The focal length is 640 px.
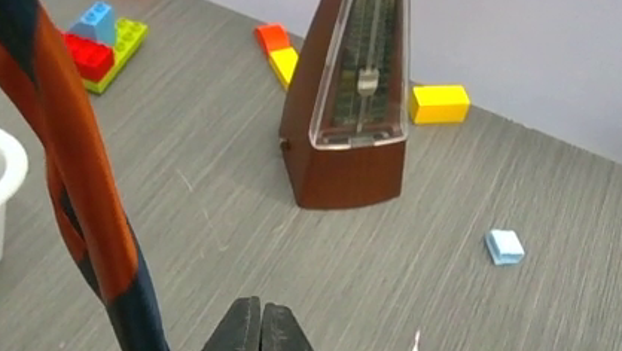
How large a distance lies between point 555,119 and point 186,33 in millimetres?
395

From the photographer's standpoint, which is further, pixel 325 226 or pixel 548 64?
pixel 548 64

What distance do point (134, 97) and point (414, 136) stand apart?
0.887ft

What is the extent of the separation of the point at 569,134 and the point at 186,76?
39.6cm

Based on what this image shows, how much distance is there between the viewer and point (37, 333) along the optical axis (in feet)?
1.452

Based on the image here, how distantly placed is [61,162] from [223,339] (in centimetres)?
4.9

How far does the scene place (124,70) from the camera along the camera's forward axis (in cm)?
64.4

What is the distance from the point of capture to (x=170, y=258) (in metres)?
0.500

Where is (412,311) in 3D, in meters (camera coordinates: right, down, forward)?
(0.078, 0.105, 0.492)

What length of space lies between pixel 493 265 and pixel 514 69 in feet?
0.758

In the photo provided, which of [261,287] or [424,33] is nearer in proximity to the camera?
[261,287]

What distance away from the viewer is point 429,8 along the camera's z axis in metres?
0.667

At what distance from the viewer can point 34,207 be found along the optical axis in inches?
20.41

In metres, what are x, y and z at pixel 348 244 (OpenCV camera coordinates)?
(0.030, 0.057, 0.529)

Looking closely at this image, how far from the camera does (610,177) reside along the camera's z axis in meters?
0.616

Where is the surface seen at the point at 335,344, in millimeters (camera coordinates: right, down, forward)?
(18, 124, 465)

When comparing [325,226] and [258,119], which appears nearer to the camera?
[325,226]

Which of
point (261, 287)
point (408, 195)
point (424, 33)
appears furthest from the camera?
point (424, 33)

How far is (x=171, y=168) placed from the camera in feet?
1.850

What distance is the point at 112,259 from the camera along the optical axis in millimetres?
86

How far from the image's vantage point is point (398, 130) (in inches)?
20.65

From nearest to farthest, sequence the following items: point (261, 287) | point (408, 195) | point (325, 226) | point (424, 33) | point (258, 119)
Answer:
point (261, 287), point (325, 226), point (408, 195), point (258, 119), point (424, 33)

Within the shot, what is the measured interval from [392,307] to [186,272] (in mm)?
161
